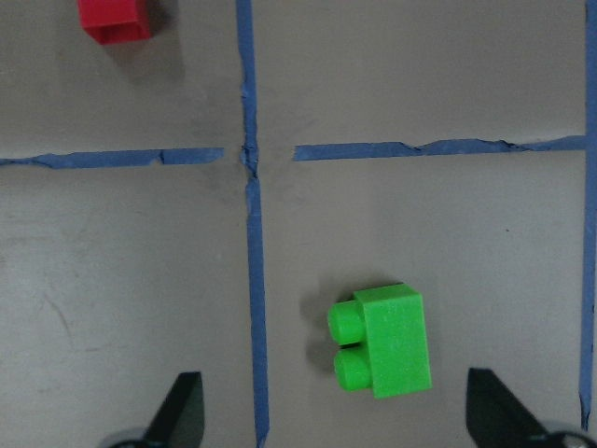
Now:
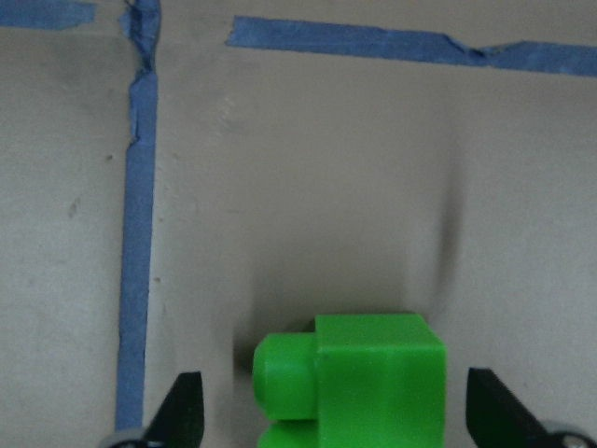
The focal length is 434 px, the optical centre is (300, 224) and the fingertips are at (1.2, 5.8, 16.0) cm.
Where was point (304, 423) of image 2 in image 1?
[357, 346]
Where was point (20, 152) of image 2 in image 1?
[188, 227]
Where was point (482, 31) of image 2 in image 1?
[418, 138]
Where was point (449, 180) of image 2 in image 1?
[411, 213]
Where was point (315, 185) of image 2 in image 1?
[345, 225]
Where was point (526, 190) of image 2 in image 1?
[450, 213]
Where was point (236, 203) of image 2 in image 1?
[306, 239]
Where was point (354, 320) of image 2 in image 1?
[374, 290]
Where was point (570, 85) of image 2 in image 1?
[464, 159]
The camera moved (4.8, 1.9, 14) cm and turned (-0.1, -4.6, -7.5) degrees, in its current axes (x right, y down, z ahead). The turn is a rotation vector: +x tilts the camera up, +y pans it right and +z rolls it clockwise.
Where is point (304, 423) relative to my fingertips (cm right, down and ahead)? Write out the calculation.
Match in image 1: (357, 346)
Lens distortion: small
With the camera's turn undone = (357, 346) rotated by (0.1, 4.6, 7.5) degrees = (376, 355)
Shift in x = 376 − 304 = 72 px
Pixels from centre = 376 − 300 = 76 px
Depth = (focal length × move right − pixels from centre × move ahead) / shift = (434 × 4.8 − 76 × 14) / 72 = (2083.2 − 1064) / 72 = 1019.2 / 72 = 14.2 cm
Right of the camera = (x − centre x) × depth / focal length = (304 − 300) × 14.2 / 434 = 0.1 cm
Down from the camera = (y − centre y) × depth / focal length = (423 − 224) × 14.2 / 434 = 6.5 cm
From the fingertips = (right, down, depth) − fingertips = (0.1, 6.5, 14.2) − (1.2, 5.8, 16.0) = (-1.1, 0.7, -1.8) cm
Between the fingers? yes
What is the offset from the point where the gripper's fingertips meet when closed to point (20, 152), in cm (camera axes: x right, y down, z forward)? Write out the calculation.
Match in image 1: (188, 227)
Lens distortion: small
With the camera's turn undone = (188, 227) rotated by (0.1, 4.6, 7.5) degrees = (225, 214)
Shift in x = 225 − 20 = 205 px
Pixels from centre = 225 − 300 = -75 px
Depth = (focal length × move right − pixels from centre × move ahead) / shift = (434 × 4.8 − (-75) × 14) / 205 = (2083.2 − (-1050)) / 205 = 3133.2 / 205 = 15.3 cm
Right of the camera = (x − centre x) × depth / focal length = (20 − 300) × 15.3 / 434 = -9.9 cm
Down from the camera = (y − centre y) × depth / focal length = (152 − 224) × 15.3 / 434 = -2.5 cm
From the fingertips = (right, down, depth) − fingertips = (-9.9, -2.5, 15.3) − (1.2, 5.8, 16.0) = (-11.1, -8.3, -0.7) cm
Between the fingers? no
